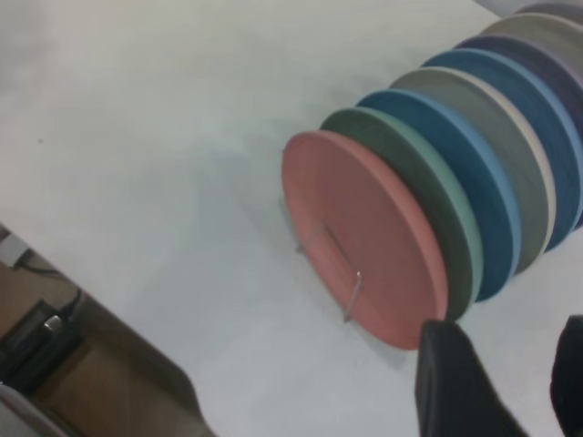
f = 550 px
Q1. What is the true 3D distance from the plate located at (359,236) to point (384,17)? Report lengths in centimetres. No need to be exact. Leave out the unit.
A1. 35

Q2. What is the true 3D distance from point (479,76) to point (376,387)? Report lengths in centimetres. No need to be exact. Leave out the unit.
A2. 29

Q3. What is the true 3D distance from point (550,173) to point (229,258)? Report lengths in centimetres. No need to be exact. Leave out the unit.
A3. 29

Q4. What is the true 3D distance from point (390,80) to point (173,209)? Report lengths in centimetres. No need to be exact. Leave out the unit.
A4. 29

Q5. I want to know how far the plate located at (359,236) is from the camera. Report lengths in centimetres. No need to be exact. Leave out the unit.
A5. 46

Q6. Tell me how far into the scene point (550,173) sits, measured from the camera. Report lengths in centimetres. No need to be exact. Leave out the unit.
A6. 40

